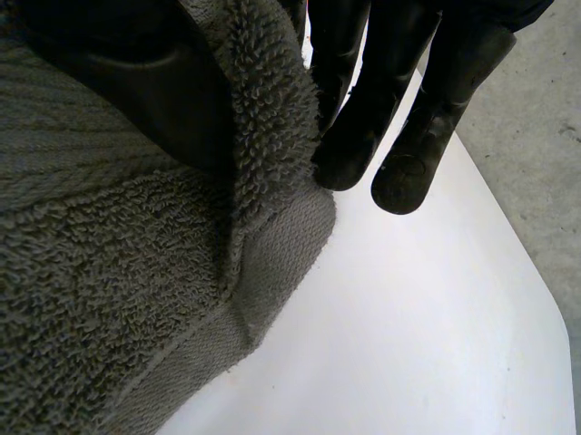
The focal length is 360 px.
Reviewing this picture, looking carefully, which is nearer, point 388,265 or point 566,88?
point 388,265

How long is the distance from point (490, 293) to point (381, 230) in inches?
6.36

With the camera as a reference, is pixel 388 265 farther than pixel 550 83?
No

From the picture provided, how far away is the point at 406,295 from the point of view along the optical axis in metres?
0.212

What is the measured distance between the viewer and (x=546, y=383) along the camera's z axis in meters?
0.328

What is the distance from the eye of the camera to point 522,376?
291mm

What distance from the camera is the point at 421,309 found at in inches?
8.59

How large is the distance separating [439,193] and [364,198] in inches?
5.41

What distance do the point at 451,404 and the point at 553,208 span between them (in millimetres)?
373

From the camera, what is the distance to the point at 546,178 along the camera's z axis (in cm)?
44.9

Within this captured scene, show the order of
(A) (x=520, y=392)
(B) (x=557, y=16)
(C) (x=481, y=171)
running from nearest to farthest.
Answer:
(A) (x=520, y=392)
(B) (x=557, y=16)
(C) (x=481, y=171)

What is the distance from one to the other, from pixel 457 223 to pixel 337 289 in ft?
0.659

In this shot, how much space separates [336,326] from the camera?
0.531 ft

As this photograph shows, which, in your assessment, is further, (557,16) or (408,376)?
(557,16)

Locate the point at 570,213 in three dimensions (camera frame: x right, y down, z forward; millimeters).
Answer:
(357, -1, 446)

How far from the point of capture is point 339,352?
157 millimetres

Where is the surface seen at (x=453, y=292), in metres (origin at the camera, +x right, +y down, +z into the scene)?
(0.120, 0.057, 0.258)

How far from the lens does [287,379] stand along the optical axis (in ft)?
0.439

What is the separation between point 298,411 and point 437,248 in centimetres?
18.1

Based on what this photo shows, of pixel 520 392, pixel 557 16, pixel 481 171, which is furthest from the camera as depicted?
pixel 481 171

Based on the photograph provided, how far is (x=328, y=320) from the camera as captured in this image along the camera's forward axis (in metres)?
0.160

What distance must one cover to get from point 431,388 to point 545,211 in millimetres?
384

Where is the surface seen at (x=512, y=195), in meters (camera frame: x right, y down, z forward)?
(0.302, -0.026, 0.476)
